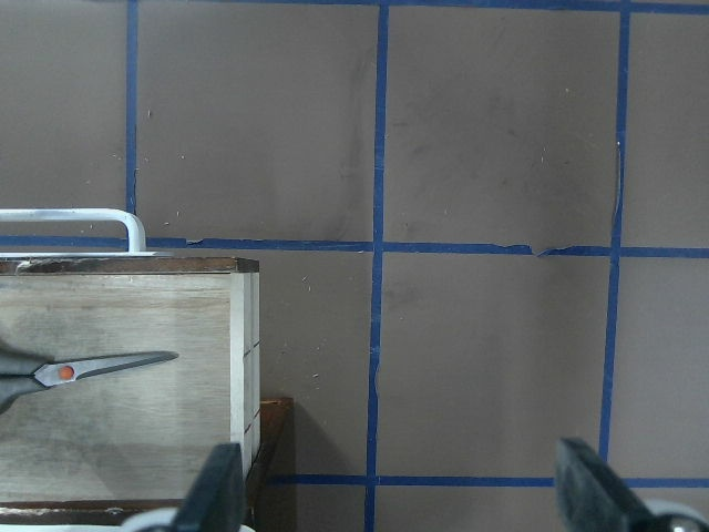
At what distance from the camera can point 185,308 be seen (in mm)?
390

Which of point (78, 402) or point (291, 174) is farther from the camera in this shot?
point (291, 174)

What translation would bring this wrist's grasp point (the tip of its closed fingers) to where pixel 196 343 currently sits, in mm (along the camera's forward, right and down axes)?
(230, -133, 0)

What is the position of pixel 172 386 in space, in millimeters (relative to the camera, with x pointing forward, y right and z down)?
(391, -140, 90)

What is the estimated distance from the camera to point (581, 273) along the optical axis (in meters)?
0.515

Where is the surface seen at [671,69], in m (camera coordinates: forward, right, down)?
(0.501, 0.309, -0.194)

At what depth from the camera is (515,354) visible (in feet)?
1.706

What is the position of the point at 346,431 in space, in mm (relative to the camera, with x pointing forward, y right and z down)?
(523, -10, 167)

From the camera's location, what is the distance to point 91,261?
0.326 m

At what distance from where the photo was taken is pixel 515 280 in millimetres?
514

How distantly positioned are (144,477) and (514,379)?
350 millimetres

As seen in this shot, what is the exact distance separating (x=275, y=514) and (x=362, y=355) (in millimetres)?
189

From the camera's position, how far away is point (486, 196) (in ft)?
1.666

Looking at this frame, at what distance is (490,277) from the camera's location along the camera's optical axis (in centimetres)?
51.4

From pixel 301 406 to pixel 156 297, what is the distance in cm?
20.1

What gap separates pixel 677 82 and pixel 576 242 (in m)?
0.183

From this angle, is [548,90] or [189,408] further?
[548,90]

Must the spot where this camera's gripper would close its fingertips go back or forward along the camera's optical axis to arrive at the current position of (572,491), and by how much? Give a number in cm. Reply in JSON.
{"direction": "back", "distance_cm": 2.6}

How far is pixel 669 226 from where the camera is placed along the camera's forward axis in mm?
512

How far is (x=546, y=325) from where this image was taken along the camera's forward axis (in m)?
0.518

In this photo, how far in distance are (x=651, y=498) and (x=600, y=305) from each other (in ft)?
0.696

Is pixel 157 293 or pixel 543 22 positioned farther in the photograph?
pixel 543 22

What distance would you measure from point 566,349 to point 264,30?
0.433 metres

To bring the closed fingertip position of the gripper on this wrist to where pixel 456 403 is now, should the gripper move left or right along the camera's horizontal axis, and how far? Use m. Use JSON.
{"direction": "right", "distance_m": 0.090}

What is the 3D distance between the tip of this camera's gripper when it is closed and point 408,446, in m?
0.388
